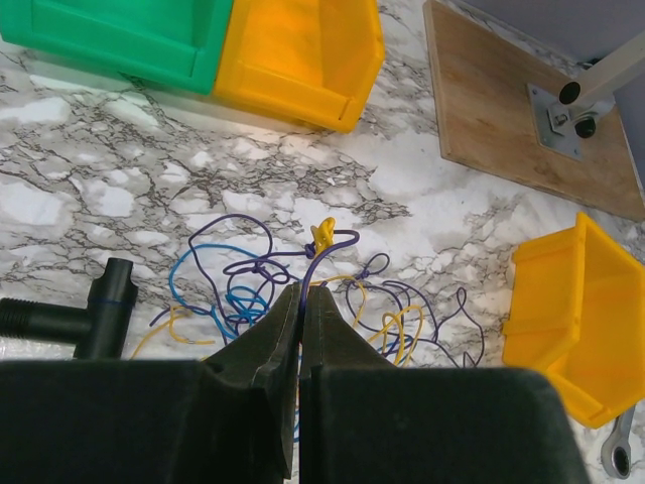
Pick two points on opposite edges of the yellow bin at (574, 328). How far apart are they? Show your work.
True size ≈ 18.6 cm
Edges: (573, 228), (573, 416)
Apparent size = 416 − 228 = 188 px
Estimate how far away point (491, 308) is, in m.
0.407
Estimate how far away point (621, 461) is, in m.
0.433
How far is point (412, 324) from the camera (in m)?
0.351
